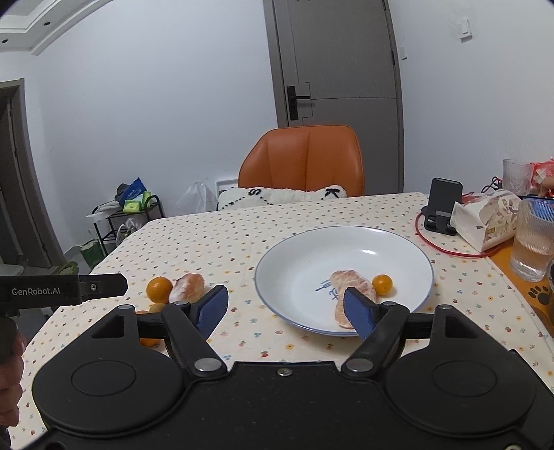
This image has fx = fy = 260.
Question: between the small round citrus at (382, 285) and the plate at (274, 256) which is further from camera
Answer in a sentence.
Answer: As for the small round citrus at (382, 285) and the plate at (274, 256), the farther away is the plate.

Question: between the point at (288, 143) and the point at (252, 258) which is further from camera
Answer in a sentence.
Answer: As for the point at (288, 143) and the point at (252, 258), the farther away is the point at (288, 143).

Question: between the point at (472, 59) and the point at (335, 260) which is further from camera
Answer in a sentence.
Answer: As for the point at (472, 59) and the point at (335, 260), the farther away is the point at (472, 59).

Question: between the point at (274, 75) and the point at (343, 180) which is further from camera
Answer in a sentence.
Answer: As for the point at (274, 75) and the point at (343, 180), the farther away is the point at (274, 75).

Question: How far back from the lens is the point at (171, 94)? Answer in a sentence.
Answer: The distance from the camera to the point at (171, 94) comes out to 1.589 m.

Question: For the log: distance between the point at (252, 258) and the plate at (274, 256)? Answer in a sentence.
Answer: The distance of the point at (252, 258) from the plate at (274, 256) is about 0.077 m.

